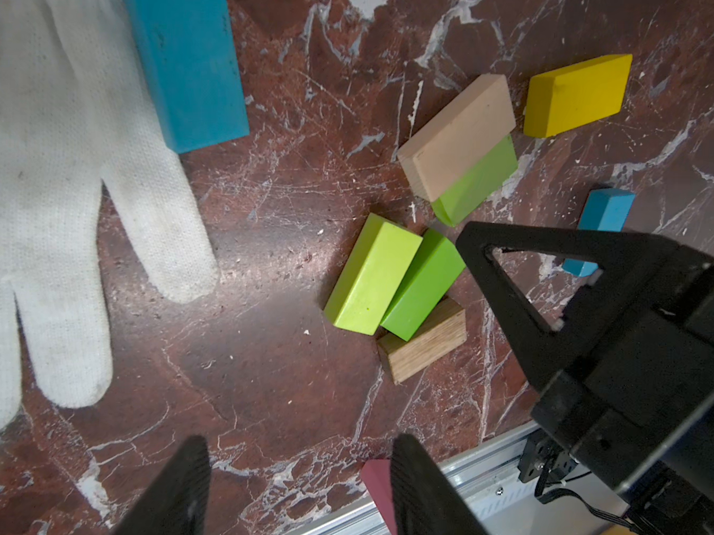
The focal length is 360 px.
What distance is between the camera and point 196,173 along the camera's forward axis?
13.9 cm

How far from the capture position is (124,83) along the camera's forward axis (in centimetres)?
10.7

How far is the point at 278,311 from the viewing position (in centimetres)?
19.0

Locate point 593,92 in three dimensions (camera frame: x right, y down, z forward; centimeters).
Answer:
(12.9, -9.3, 22.0)

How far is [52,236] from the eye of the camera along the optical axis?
11.6 cm

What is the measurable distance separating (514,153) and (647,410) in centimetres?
14.0

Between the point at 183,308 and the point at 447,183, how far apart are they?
0.479 ft

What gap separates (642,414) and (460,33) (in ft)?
0.52

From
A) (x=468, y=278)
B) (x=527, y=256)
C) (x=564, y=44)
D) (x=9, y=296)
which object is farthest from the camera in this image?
(x=527, y=256)

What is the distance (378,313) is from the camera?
20.7cm

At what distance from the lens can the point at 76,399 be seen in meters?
0.15

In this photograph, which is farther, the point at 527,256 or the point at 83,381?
the point at 527,256

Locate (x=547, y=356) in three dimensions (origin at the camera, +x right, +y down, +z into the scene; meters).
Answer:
(0.070, 0.031, 0.150)

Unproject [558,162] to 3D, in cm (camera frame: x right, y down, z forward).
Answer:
(12.8, -6.5, 25.5)

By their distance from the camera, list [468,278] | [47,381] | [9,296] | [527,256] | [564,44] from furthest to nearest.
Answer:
[527,256] → [468,278] → [564,44] → [47,381] → [9,296]

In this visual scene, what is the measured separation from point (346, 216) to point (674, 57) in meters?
0.25

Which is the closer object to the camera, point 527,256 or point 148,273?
point 148,273

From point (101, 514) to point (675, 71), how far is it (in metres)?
0.45

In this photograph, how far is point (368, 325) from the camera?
20.7cm

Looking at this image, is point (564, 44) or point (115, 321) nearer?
point (115, 321)

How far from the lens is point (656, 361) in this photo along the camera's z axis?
110 mm

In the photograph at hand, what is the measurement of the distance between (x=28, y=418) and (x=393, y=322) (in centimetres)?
18.9

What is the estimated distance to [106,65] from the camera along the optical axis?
0.334ft
